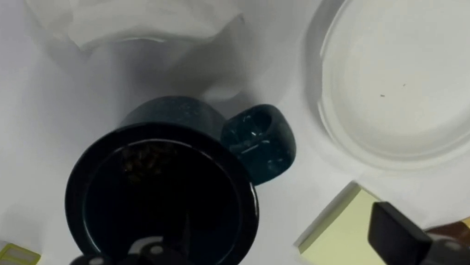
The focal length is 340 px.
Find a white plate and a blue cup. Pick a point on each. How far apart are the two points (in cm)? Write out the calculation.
White plate: at (417, 52), depth: about 23.5 cm
Blue cup: at (212, 155), depth: about 15.9 cm
Difference across the image: about 15.9 cm
Depth difference = 23.5 - 15.9 = 7.6 cm
Straight-line distance = sqrt(difference across the image^2 + depth difference^2) = sqrt(15.9^2 + 7.6^2) = 17.6 cm
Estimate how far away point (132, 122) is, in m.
0.164
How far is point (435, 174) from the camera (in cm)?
27.5
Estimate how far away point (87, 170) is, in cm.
16.4
